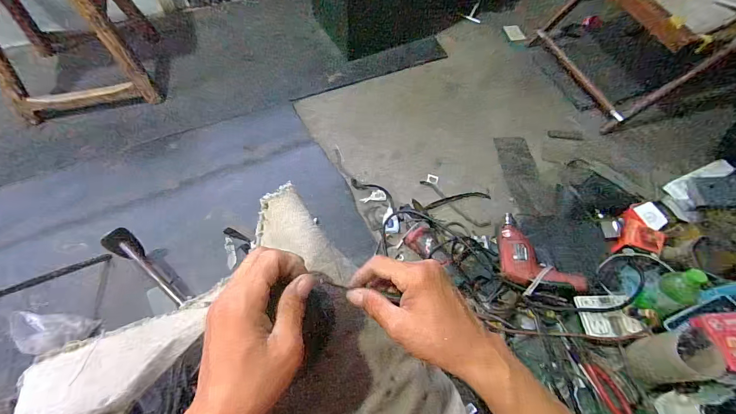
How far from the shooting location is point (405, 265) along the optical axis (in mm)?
308

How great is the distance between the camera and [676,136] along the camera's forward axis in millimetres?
934

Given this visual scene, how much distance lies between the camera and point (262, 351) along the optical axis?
9.47 inches

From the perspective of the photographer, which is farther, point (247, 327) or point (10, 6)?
point (10, 6)

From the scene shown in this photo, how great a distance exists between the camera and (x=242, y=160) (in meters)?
0.964

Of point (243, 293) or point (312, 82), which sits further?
point (312, 82)

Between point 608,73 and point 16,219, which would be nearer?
point 16,219

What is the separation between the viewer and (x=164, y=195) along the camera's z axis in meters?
0.910

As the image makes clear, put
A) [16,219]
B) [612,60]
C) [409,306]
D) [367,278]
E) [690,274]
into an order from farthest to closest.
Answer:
[612,60]
[16,219]
[690,274]
[367,278]
[409,306]

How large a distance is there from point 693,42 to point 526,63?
19.71 inches

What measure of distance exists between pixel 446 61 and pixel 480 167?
1.321 ft

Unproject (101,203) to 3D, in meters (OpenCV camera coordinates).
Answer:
(-0.685, -0.008, 0.875)

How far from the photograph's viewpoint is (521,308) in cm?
73.8

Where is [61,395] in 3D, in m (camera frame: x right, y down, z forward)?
(-0.329, 0.202, 0.366)

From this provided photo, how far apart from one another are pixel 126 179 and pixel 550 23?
1384 millimetres

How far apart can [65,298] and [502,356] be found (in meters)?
0.912

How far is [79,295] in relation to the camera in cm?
76.4

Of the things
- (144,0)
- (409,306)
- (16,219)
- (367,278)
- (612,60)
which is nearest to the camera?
(409,306)

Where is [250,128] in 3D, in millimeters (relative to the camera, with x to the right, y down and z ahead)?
(-348, -232, 1011)

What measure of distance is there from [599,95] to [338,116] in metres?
0.797

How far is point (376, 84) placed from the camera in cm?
115.9

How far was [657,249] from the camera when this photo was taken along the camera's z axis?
76.9 centimetres
